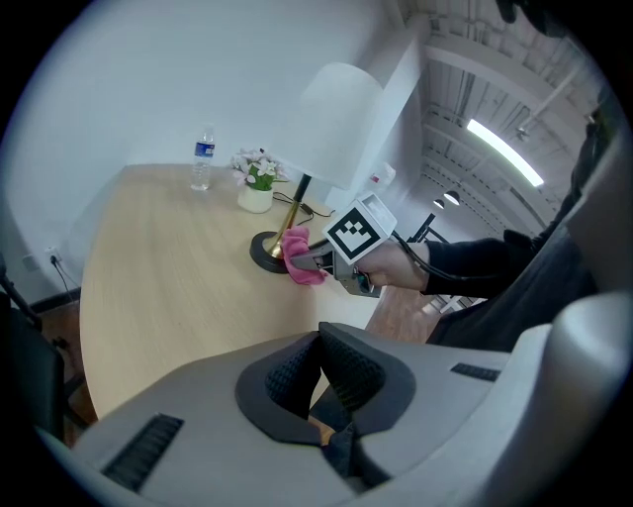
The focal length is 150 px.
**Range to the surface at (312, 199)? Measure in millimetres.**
Around 885 millimetres.

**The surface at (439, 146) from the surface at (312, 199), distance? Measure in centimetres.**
Around 458.9 centimetres.

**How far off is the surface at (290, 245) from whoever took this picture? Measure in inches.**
Around 11.4 inches.

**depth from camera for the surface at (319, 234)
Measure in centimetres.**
Around 55.3 centimetres.

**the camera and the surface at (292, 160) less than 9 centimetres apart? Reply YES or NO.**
NO.

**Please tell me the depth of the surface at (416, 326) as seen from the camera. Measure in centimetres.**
Around 161.1 centimetres.

